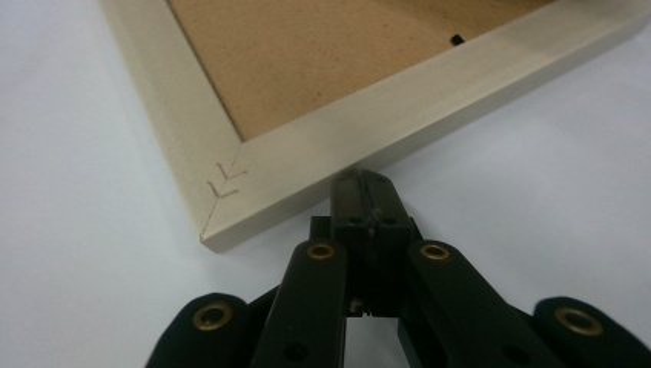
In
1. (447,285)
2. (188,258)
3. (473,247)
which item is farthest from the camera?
(473,247)

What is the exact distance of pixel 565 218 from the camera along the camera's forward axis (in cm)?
12.1

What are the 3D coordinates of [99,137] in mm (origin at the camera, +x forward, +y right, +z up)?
(126, -86, 18)

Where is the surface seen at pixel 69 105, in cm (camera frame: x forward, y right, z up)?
(13.0, -10.0, 3.1)

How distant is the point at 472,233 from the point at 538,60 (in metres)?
0.08

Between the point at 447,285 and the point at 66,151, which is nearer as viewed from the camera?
the point at 447,285

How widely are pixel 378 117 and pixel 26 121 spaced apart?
13.3 centimetres

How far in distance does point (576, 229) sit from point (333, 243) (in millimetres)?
99

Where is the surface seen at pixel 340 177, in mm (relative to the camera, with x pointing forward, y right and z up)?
(108, 5, 2)

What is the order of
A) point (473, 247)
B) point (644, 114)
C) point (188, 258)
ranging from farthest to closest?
point (644, 114) > point (473, 247) > point (188, 258)

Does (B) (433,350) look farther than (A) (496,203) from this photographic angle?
No

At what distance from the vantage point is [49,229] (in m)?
0.11

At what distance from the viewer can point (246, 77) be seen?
153mm

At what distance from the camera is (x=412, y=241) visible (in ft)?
0.26

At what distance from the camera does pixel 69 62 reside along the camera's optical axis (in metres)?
0.14

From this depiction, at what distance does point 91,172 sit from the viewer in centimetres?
11.9

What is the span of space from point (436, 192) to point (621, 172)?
7.4 cm

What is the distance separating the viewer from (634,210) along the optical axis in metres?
0.12

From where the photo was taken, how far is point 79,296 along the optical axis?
10.2cm

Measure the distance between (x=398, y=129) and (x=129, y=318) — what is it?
10.4cm

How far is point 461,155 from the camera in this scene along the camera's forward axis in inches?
4.70

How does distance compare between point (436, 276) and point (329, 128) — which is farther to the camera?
point (329, 128)

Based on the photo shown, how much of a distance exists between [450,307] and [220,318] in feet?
0.13
